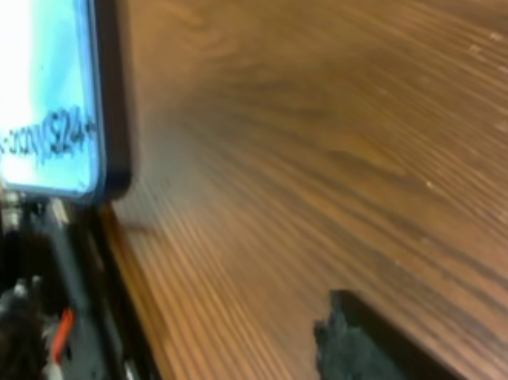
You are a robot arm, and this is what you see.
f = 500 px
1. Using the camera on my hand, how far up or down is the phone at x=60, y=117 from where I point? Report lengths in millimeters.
Up: 31 mm
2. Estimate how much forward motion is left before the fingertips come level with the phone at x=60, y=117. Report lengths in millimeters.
Approx. 21 mm
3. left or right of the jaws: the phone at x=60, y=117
Left
